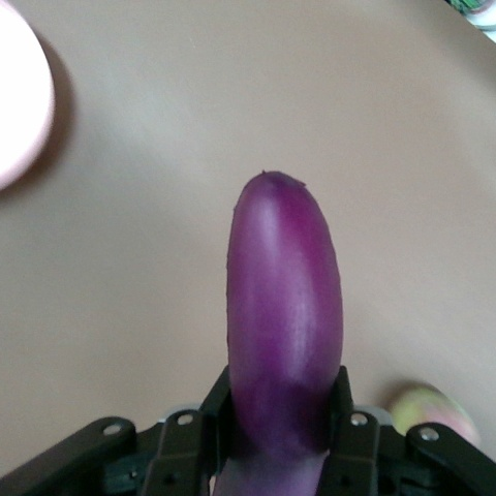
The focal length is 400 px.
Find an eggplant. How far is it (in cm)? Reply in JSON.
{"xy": [283, 278], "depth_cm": 11.2}
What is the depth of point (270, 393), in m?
0.118
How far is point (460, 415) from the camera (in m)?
0.372
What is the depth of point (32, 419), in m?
0.393
